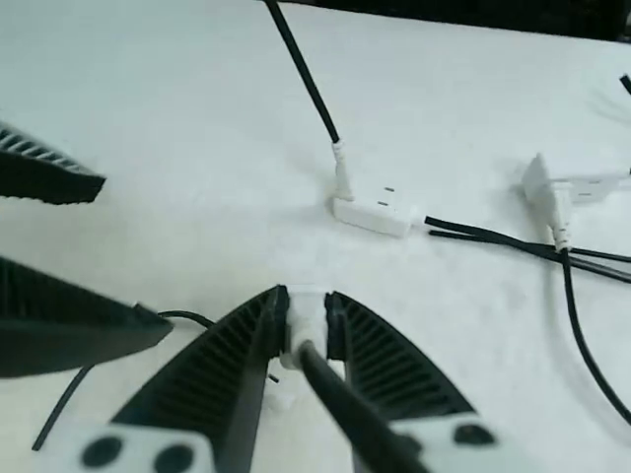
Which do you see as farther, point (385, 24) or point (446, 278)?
point (385, 24)

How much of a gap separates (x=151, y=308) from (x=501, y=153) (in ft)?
0.840

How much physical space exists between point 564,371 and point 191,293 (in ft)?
0.686

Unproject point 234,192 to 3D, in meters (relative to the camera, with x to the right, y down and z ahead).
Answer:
(-0.064, -0.032, 0.316)

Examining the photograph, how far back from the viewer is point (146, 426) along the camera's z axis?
77mm

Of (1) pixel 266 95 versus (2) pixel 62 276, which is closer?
(2) pixel 62 276

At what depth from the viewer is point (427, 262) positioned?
26.9 cm

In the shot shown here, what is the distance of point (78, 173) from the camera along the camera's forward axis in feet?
0.480

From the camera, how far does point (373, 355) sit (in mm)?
103

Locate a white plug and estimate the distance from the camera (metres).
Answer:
[304, 320], 0.123 metres

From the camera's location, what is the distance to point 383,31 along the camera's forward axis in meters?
0.424

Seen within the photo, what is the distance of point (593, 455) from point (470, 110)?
9.65 inches

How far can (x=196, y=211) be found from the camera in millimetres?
308

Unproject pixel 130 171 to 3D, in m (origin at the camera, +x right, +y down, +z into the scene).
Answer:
(-0.146, -0.049, 0.337)

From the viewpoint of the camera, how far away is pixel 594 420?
21.1 centimetres

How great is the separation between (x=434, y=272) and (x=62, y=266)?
0.237m

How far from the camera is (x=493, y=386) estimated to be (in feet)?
0.734

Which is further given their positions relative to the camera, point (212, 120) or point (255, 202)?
point (212, 120)
